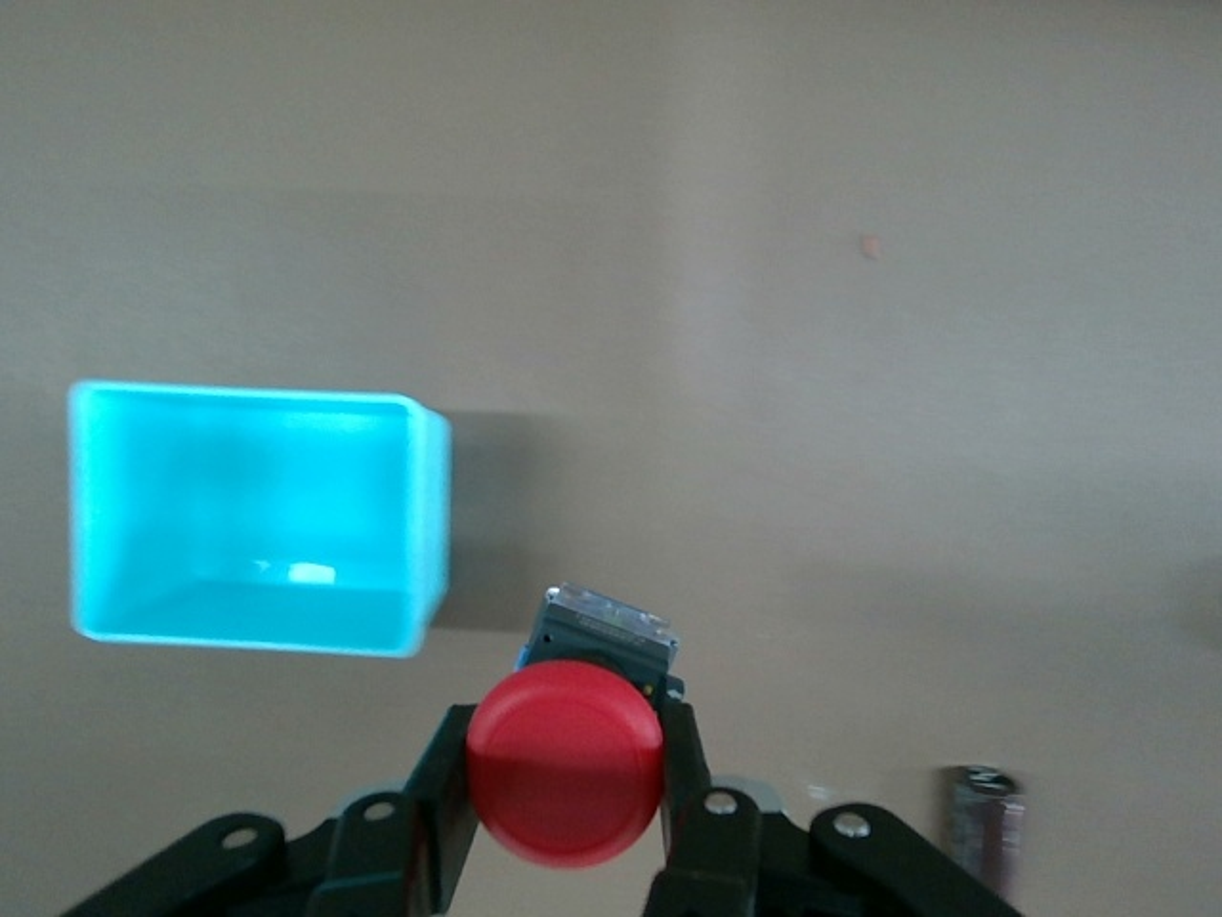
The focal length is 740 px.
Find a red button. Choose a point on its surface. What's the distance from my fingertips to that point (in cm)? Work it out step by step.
Where the fingertips would meet: pixel (570, 746), depth ≈ 16.4 cm
Red button: pixel (562, 740), depth ≈ 14.1 cm
Ahead = object depth − fingertip depth = 14.1 − 16.4 = -2.3 cm
Right of the fingertips ≈ 0.0 cm
Down from the fingertips ≈ -1.0 cm
Distance = √(ahead² + right² + down²) = √((-2.3)² + 0.0² + (-1.0)²) = 2.5 cm
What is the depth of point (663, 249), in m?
0.362
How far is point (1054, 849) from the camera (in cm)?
38.9
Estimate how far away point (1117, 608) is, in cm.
37.5
